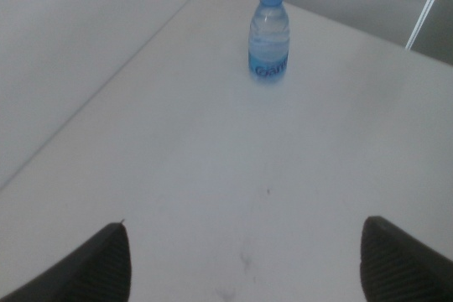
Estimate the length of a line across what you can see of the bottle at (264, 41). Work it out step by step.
Physical size ≈ 6.0 cm
Endpoints: (249, 41), (288, 41)
Size in pixels = 288 - 249 = 39 px
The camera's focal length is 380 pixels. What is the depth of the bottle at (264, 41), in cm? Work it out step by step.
Distance = focal length × physical size / size in pixels = 380 × 6.0 / 39 = 58.5 cm
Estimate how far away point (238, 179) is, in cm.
57.3
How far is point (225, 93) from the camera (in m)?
0.659
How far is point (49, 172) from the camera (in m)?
0.617
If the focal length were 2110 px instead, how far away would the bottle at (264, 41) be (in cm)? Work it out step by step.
Distance = focal length × physical size / size in pixels = 2110 × 6.0 / 39 = 324.6 cm
